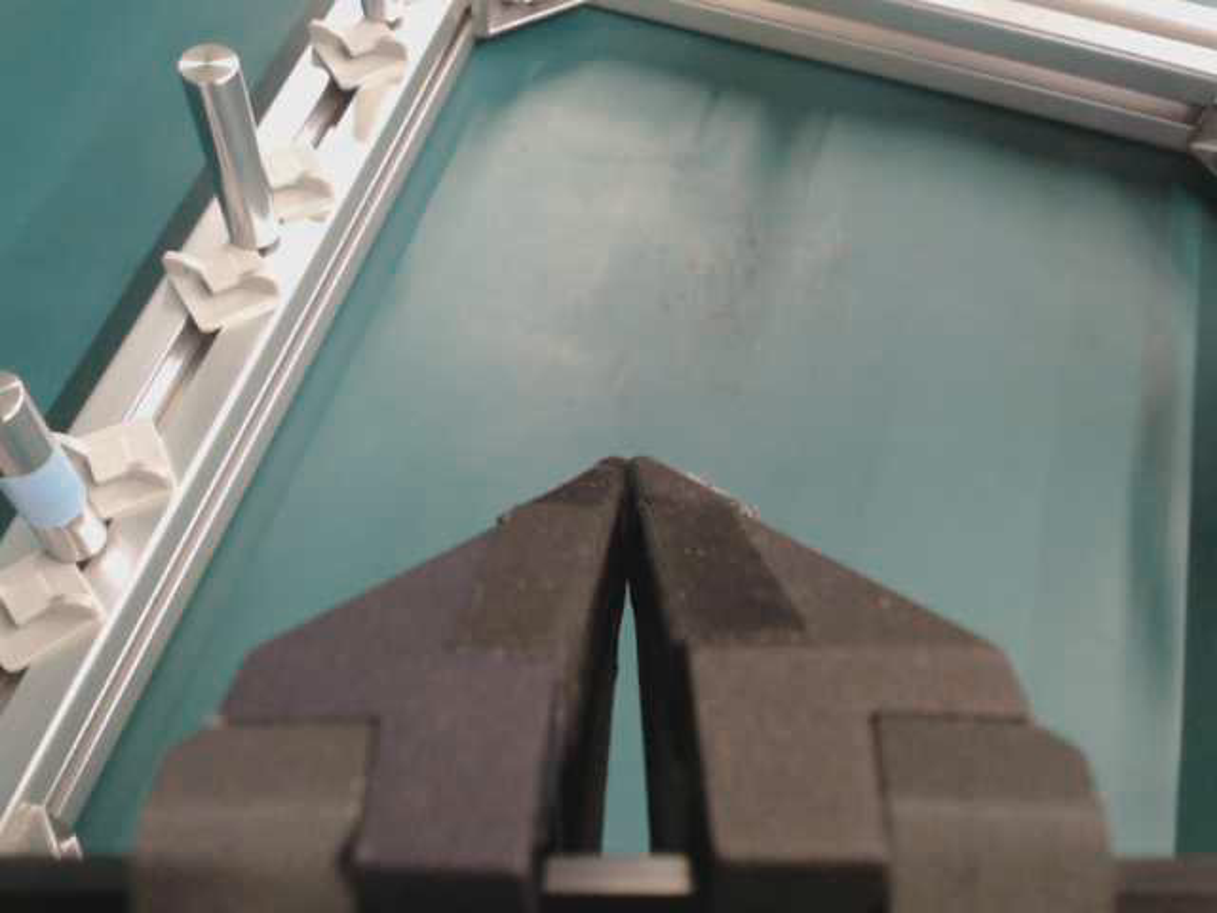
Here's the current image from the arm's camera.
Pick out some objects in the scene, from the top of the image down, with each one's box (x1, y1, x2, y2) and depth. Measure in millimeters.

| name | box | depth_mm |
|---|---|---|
| aluminum profile rail | [0, 0, 473, 852] | 261 |
| aluminum profile rail | [595, 0, 1217, 167] | 335 |
| silver metal rod | [593, 0, 1204, 152] | 355 |
| silver metal rod | [179, 44, 280, 249] | 240 |
| silver metal rod | [0, 371, 106, 563] | 218 |

